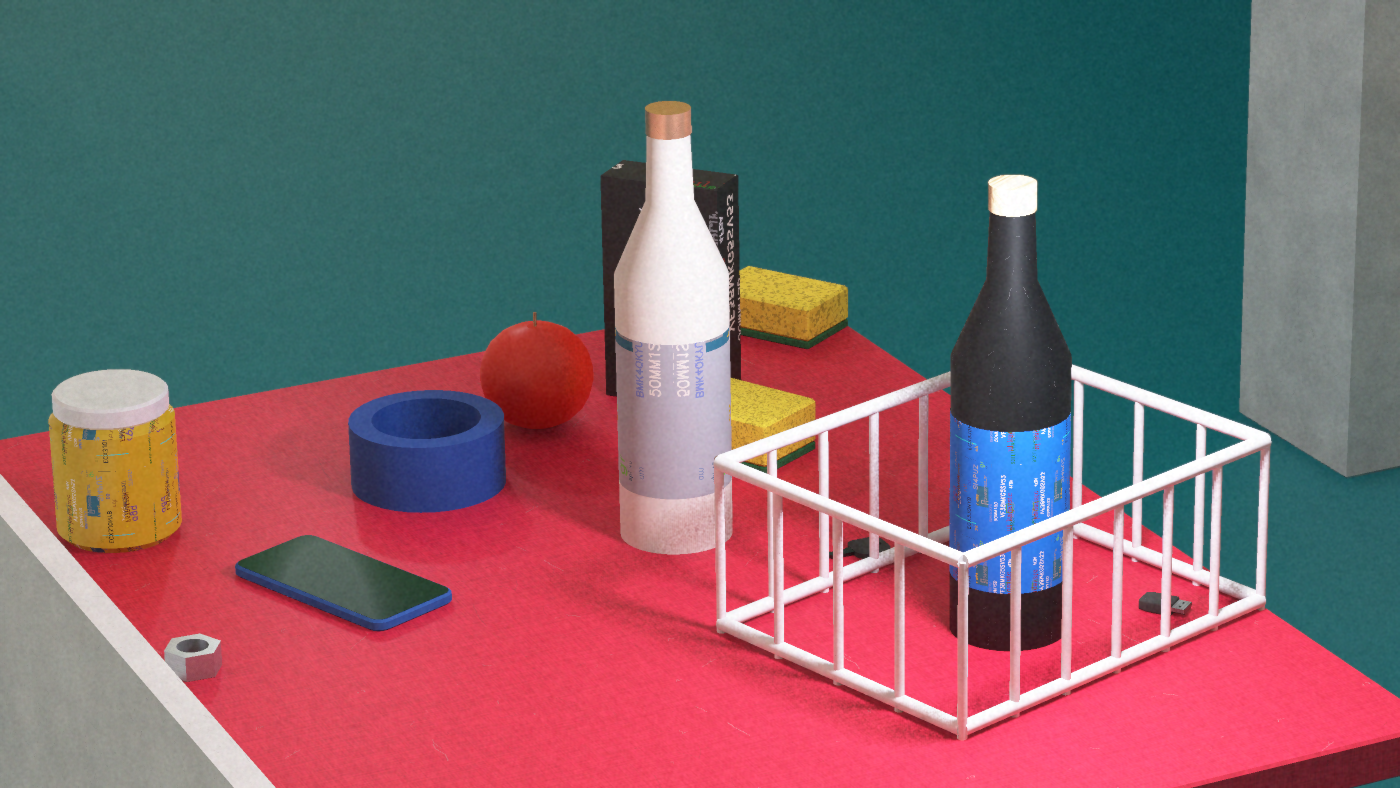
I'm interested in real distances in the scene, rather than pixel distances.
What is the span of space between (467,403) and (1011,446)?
49.0 centimetres

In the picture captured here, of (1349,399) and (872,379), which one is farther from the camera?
(1349,399)

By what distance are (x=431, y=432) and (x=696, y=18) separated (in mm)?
3176

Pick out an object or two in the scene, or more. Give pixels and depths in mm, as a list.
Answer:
- jar (114, 461): 2925 mm
- bottle (671, 355): 2885 mm

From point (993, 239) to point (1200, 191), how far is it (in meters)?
2.80

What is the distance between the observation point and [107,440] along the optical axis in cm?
291.9

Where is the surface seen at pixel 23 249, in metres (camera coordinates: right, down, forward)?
(-0.824, -0.176, 5.347)

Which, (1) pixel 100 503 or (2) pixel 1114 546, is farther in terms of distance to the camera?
(1) pixel 100 503

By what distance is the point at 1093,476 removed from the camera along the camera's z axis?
15.168 ft

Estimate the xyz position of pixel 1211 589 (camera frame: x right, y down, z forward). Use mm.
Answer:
(326, 125, 2799)

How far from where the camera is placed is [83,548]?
2.96m

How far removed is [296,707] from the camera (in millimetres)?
2727

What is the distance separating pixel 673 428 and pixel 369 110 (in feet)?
9.82

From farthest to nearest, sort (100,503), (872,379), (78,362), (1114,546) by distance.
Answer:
1. (78,362)
2. (872,379)
3. (100,503)
4. (1114,546)

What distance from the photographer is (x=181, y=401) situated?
4868 mm

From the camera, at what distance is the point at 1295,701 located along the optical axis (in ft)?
8.89

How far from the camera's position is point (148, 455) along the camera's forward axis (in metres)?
2.93

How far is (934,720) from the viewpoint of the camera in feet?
8.79
